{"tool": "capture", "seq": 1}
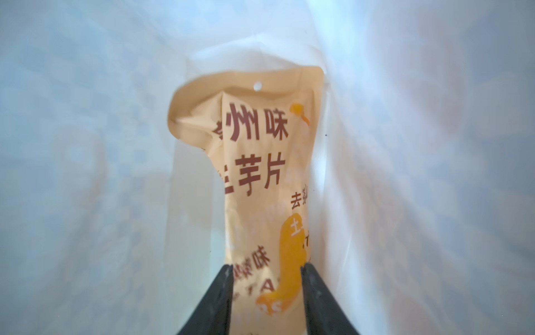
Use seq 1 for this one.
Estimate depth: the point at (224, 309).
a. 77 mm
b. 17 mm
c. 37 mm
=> a. 77 mm
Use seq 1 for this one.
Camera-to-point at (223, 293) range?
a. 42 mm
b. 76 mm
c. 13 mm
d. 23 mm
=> b. 76 mm
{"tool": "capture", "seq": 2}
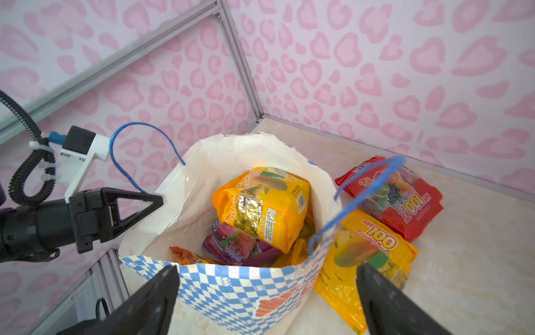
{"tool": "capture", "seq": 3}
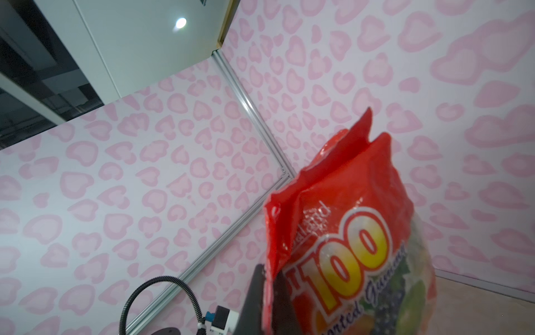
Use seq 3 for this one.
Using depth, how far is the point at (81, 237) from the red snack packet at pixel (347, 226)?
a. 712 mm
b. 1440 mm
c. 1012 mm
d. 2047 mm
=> a. 712 mm
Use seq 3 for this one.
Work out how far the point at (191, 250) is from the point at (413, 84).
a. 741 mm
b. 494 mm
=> a. 741 mm
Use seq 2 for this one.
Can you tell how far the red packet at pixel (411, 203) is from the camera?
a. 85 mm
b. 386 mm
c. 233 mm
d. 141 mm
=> b. 386 mm
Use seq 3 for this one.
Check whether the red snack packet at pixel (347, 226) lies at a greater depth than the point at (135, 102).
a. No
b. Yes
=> a. No
